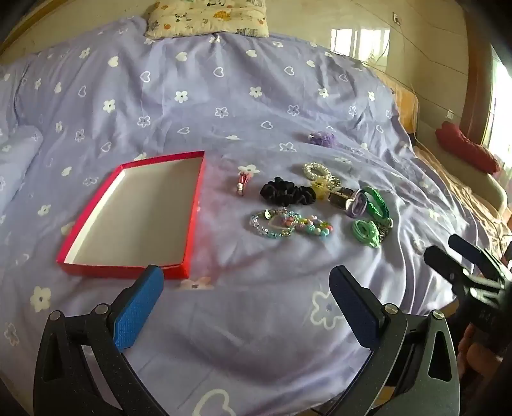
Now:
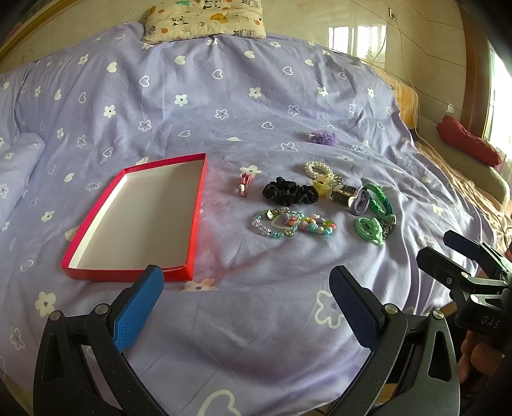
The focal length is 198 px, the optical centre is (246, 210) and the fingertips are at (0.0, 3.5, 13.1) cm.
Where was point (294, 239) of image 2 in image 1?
[291, 240]
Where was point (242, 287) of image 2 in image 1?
[239, 287]
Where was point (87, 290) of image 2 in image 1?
[83, 286]
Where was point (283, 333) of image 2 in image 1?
[279, 334]
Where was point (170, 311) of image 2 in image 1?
[167, 310]
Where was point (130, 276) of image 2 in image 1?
[126, 273]
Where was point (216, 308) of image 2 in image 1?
[212, 308]
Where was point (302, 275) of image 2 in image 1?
[298, 276]
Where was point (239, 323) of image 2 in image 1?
[235, 323]
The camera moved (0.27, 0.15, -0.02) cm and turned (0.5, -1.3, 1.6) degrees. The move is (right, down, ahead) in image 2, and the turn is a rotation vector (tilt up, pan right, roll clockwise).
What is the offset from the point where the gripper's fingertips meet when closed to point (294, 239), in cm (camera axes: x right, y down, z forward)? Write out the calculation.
In image 1: (291, 240)
Lens distortion: small
Corrected for the turn = (291, 240) rotated by (-0.5, 1.3, -1.6) degrees = (297, 241)
Shift in x = 297 - 294 = 3 px, too small to triangulate
Estimated depth ~ 24.2 cm
Right of the camera = (x - centre x) * depth / focal length = (294 - 246) * 24.2 / 198 = 5.9 cm
Down from the camera = (y - centre y) * depth / focal length = (239 - 210) * 24.2 / 198 = 3.5 cm
Offset = (right, down, depth) - fingertips = (5.9, 3.5, 24.2) - (0.0, 3.5, 13.1) = (5.9, 0.0, 11.1) cm
Between the fingers? no
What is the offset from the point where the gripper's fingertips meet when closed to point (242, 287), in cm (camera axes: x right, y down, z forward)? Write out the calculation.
In image 1: (239, 287)
Lens distortion: small
Corrected for the turn = (239, 287) rotated by (-0.5, 1.3, -1.6) degrees = (246, 289)
Shift in x = 246 - 242 = 4 px, too small to triangulate
Estimated depth ~ 17.0 cm
Right of the camera ~ -0.4 cm
Down from the camera ~ 7.0 cm
Offset = (right, down, depth) - fingertips = (-0.4, 7.0, 17.0) - (0.0, 3.5, 13.1) = (-0.4, 3.5, 3.9) cm
Between the fingers? no
